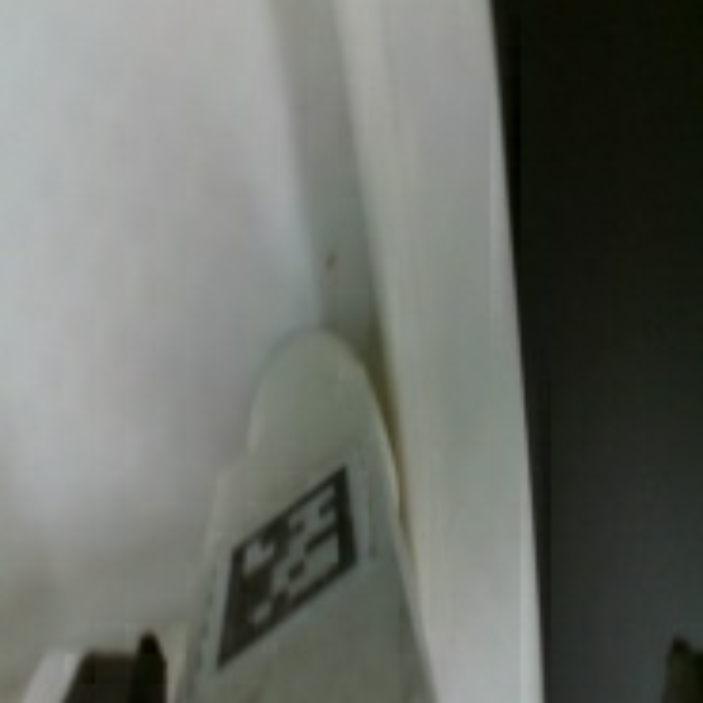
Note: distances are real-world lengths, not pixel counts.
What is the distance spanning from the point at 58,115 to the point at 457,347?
90 mm

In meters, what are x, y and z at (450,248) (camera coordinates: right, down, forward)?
(0.020, -0.012, 0.119)

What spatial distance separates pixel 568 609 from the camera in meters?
0.170

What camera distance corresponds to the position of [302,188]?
5.55 inches

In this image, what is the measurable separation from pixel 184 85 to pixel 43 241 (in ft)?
0.120

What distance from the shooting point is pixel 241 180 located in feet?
0.457

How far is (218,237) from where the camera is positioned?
0.141 meters

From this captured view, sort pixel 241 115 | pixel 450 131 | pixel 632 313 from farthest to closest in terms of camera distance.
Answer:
pixel 632 313, pixel 241 115, pixel 450 131

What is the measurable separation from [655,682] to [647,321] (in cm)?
6.5

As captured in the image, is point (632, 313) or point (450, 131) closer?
point (450, 131)

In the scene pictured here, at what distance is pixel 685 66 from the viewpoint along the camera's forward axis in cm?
14.9

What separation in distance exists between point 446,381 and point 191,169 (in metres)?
0.063

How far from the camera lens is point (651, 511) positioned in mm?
168

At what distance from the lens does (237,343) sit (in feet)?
0.475

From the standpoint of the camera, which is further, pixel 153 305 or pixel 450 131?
pixel 153 305

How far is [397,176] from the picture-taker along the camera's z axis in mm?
116

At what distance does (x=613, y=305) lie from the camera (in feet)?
0.514

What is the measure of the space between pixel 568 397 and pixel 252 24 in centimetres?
9.6

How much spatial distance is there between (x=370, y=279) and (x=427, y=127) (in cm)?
3.5

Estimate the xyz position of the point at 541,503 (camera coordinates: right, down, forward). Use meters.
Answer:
(0.052, 0.024, 0.163)

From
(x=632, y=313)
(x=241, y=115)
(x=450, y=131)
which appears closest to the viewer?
(x=450, y=131)

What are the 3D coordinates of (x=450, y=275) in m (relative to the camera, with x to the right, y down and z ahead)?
(0.020, -0.009, 0.120)

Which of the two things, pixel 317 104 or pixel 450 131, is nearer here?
pixel 450 131
